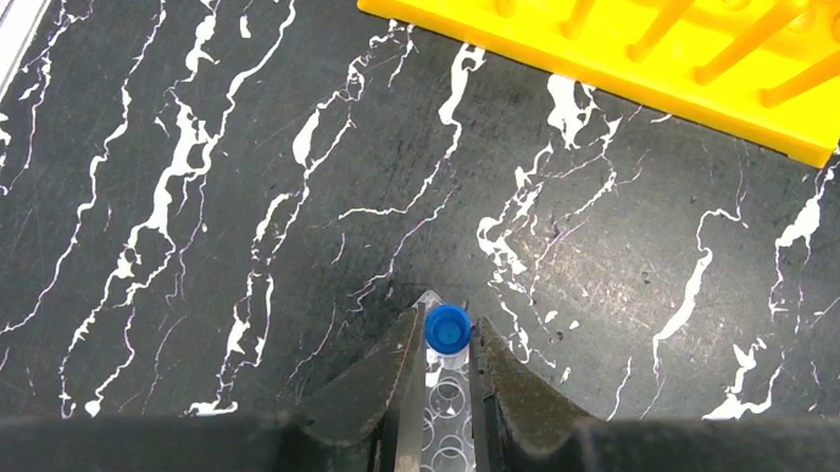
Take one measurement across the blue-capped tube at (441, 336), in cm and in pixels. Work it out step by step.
Actual size ≈ 1.1 cm
Edges: (426, 336), (469, 336)
Apparent size = 469 - 426 = 43 px
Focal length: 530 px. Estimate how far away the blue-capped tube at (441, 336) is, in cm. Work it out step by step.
Distance = focal length · actual size / apparent size = 530 · 1.1 / 43 = 13.6 cm
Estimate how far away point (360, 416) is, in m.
0.08
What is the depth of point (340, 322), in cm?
25.2
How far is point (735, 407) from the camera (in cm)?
24.6
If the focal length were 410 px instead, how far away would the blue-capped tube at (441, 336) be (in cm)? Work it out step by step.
Distance = focal length · actual size / apparent size = 410 · 1.1 / 43 = 10.5 cm
